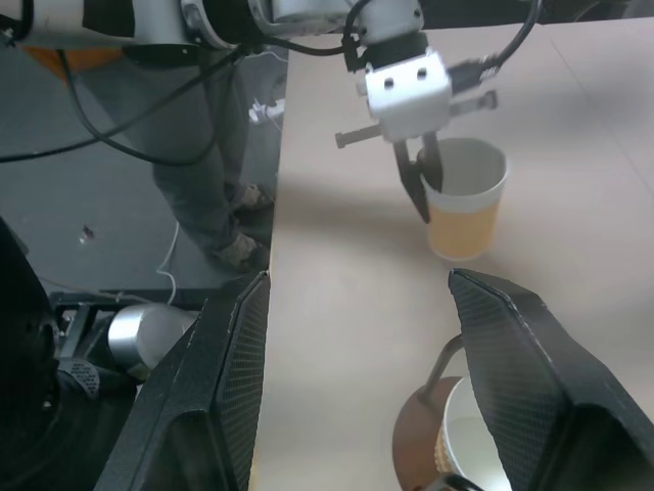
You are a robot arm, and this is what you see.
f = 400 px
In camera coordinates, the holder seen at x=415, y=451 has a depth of 278 mm.
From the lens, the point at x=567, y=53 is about 556 mm away.
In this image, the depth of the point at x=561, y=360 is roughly 64 mm.
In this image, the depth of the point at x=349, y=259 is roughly 381 mm.
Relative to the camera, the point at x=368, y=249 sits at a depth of 385 mm.
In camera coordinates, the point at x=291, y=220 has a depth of 411 mm.
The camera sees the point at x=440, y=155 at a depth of 325 mm.
